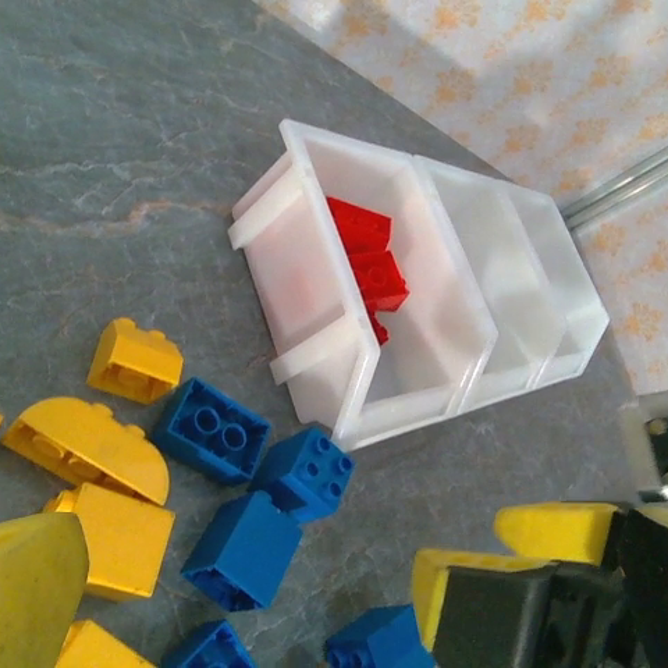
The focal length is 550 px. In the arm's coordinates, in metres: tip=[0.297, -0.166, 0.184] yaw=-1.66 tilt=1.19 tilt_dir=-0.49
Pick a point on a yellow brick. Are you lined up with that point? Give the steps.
Yellow brick: pixel (124, 529)
Where the gripper would land, going straight down: (33, 618)
Gap right in the picture ≈ 0.015 m
Gap up in the picture ≈ 0.029 m
Picture right, in the arm's axes = (cos(yaw), sin(yaw)) = (cos(-1.66), sin(-1.66)) = (-0.089, -0.996)
Picture up, in the arm's axes = (-sin(yaw), cos(yaw)) = (0.996, -0.089)
Move = gap right × picture right + gap up × picture up = 0.015 × (-0.089, -0.996) + 0.029 × (0.996, -0.089) = (0.028, -0.018) m
Target = tip + move = (0.297, -0.166) + (0.028, -0.018) = (0.325, -0.184) m
Distance to move = √(0.028² + (-0.018)²) = 0.033 m
Lined up (within 0.02 m)? 0.033 ≥ 0.02, so no
